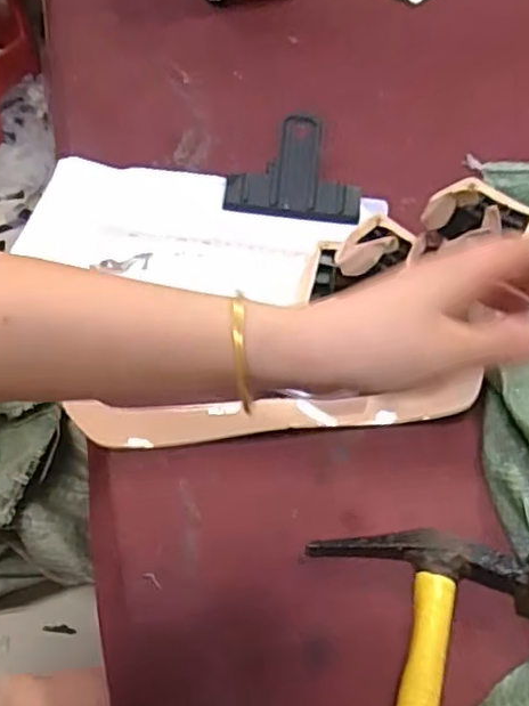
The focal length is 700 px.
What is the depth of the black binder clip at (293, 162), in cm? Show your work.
Opposite edges: (223, 195), (361, 195)
Physical span ≈ 12.0 cm
Span in the image = 361 - 223 = 138 px
Depth = focal length * physical span / span in the image = 700 * 12.0 / 138 = 60.9 cm
